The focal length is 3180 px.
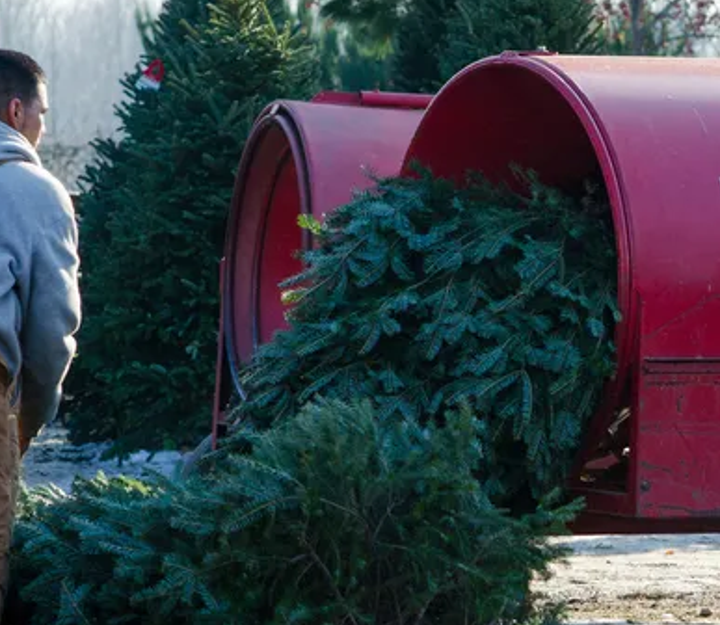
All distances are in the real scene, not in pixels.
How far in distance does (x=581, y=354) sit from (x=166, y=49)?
13117 millimetres

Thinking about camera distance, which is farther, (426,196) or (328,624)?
(426,196)

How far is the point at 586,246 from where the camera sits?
32.0 ft

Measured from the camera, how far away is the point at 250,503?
746cm

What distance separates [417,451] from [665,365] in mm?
1526

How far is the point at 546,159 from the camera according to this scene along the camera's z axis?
37.1 ft

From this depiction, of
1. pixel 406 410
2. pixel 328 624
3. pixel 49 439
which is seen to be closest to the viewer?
pixel 328 624

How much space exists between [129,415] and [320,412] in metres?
12.6

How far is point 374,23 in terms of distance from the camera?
2599 cm

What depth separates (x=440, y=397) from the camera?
29.9 feet

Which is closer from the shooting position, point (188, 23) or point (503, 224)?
point (503, 224)

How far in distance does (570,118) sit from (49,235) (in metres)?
3.57

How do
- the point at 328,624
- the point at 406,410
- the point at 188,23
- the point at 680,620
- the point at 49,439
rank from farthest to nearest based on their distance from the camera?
the point at 49,439
the point at 188,23
the point at 680,620
the point at 406,410
the point at 328,624

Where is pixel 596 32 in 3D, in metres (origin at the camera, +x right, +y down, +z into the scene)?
(1.54, -1.82, 20.71)

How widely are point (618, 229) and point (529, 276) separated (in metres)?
0.44

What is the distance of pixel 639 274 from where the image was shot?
29.7 feet

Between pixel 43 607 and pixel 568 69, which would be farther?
pixel 568 69

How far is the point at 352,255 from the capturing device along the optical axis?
9.87 m

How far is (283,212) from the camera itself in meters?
15.9

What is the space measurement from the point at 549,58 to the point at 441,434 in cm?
263

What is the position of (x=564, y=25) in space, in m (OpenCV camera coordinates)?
(1.29, -1.81, 20.06)

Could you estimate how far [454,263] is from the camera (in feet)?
31.5

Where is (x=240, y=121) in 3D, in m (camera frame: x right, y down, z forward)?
(-0.76, -1.22, 20.42)
